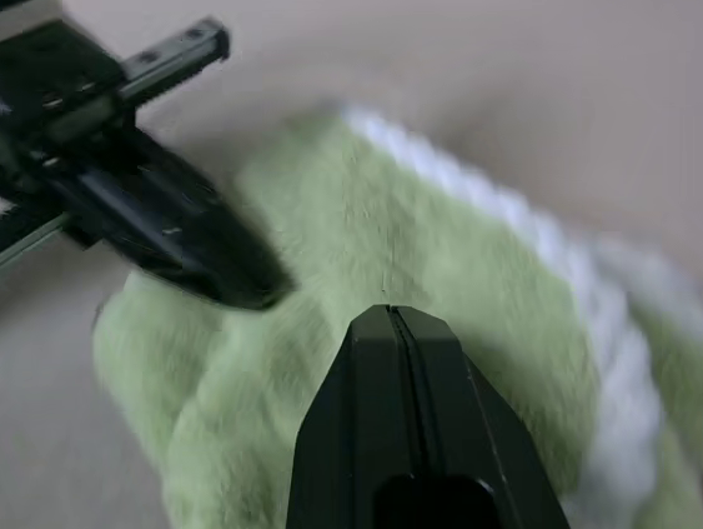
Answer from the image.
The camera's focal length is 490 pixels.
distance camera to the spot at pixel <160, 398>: 12 cm
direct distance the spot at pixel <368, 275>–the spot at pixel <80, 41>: 11 cm
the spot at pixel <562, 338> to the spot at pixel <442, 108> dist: 14 cm
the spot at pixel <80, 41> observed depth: 14 cm
